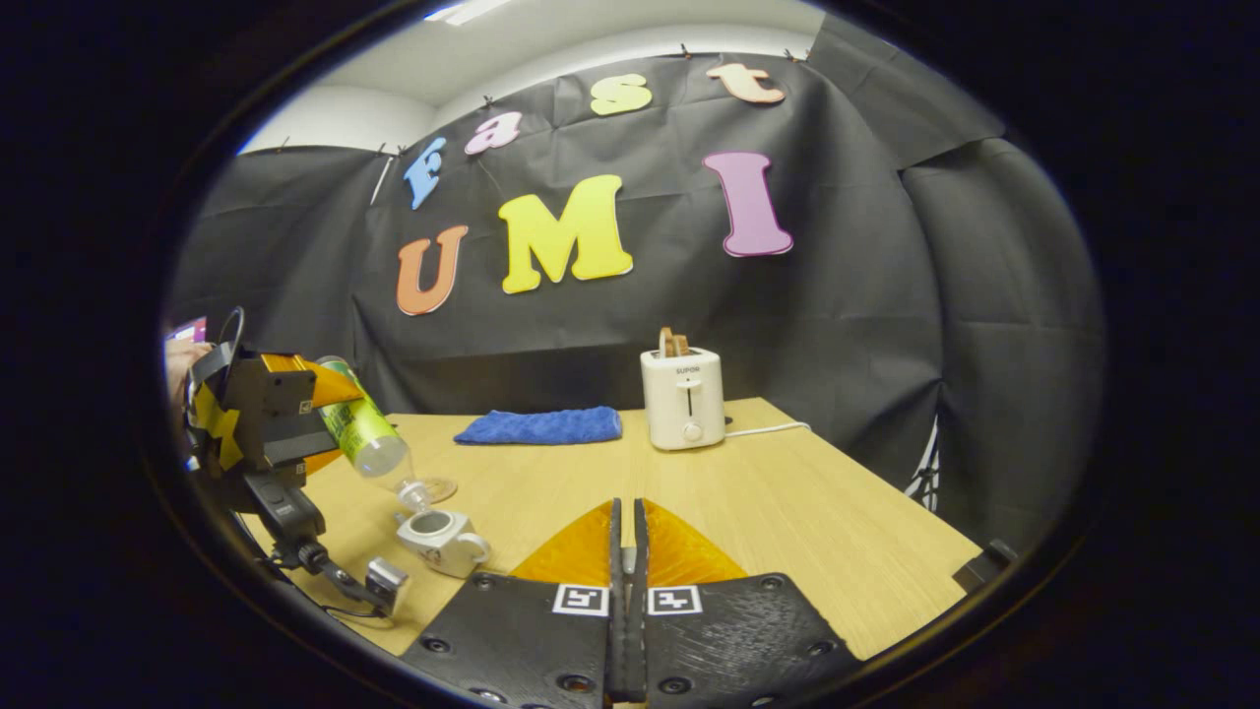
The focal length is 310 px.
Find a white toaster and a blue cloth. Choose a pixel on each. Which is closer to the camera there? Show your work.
White toaster: at (680, 377), depth ≈ 46.7 cm
Blue cloth: at (579, 424), depth ≈ 62.2 cm
Comparison: 46.7 < 62.2
Answer: white toaster
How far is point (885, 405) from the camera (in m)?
0.541
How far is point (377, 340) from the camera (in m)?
0.832
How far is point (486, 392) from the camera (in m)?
0.784
